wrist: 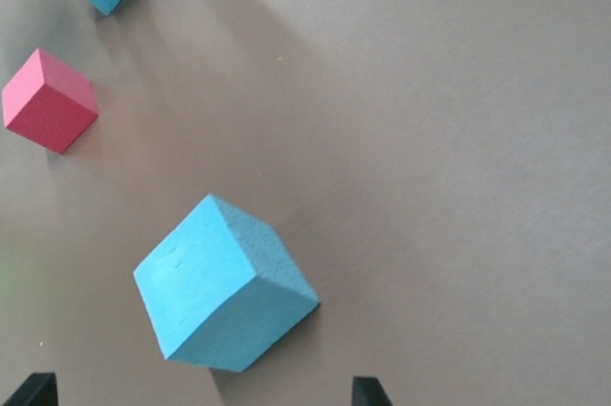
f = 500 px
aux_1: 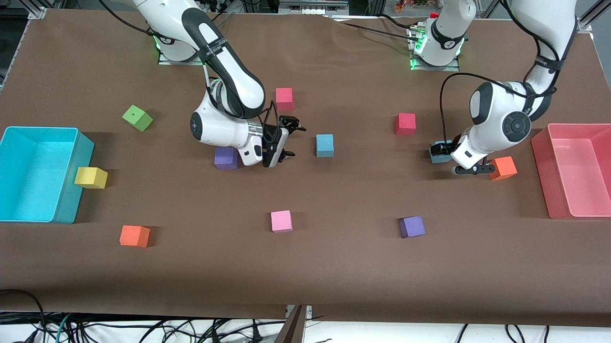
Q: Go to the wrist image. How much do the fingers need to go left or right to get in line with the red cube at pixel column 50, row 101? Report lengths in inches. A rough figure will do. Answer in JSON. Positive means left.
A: {"left_in": 6}
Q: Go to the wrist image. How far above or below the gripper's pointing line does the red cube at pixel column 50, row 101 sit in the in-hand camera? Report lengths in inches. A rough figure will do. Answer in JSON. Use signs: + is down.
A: {"down_in": -5}
